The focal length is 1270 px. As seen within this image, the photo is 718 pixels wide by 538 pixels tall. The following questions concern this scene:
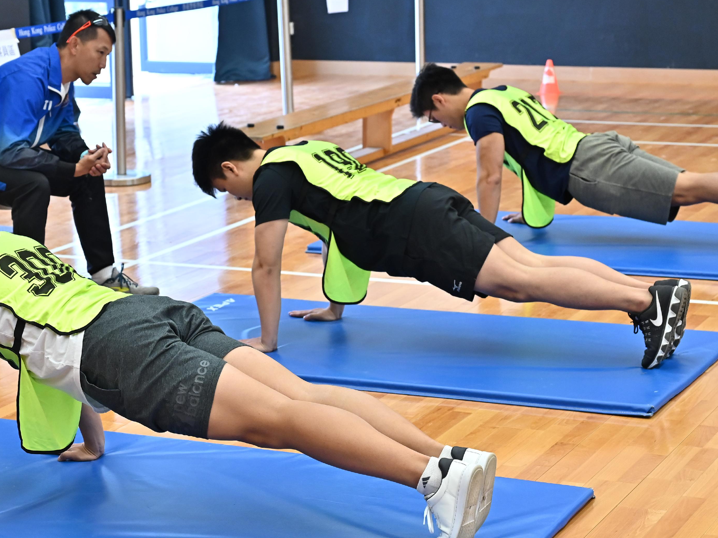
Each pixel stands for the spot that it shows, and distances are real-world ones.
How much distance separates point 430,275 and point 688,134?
4.48 m

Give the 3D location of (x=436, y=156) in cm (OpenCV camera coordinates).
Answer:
(44, -64, 729)

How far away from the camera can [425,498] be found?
98.4 inches

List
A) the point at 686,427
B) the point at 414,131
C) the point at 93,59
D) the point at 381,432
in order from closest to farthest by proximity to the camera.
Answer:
the point at 381,432 → the point at 686,427 → the point at 93,59 → the point at 414,131

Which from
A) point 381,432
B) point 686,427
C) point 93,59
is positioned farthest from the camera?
point 93,59

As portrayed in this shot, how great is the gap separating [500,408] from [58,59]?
208 cm

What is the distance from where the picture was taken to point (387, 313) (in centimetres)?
429

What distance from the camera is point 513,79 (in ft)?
33.7

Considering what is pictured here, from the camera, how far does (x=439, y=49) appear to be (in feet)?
34.8

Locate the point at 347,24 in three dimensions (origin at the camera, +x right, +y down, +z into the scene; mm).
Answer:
(-103, -2095, 10940)

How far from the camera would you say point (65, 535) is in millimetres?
2605

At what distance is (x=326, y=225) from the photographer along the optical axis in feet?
12.5

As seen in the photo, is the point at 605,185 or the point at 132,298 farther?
the point at 605,185

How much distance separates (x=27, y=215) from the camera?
4398 millimetres

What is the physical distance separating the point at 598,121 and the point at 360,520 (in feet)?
19.8

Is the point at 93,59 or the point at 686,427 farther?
the point at 93,59

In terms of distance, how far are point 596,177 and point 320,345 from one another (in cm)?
146

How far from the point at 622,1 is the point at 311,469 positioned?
7.70 m

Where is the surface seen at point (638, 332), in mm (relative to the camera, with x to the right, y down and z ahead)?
(867, 197, 3964)

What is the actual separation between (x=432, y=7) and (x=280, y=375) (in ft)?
27.6

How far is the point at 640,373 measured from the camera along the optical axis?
3582mm

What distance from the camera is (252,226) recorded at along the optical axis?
18.9 ft

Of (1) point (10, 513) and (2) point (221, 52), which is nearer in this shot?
(1) point (10, 513)
